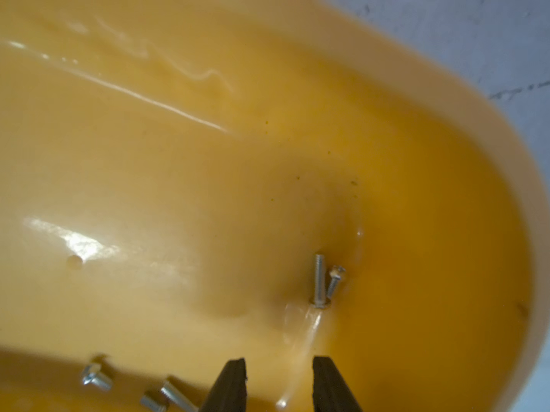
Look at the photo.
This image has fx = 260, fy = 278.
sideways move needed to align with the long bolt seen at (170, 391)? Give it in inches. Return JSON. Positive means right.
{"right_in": -2.1}
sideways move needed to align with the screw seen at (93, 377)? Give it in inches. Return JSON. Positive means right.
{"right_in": -3.4}
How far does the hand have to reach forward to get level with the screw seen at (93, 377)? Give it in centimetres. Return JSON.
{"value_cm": 1.6}
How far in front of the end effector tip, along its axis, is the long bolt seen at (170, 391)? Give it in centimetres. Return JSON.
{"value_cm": 1.8}
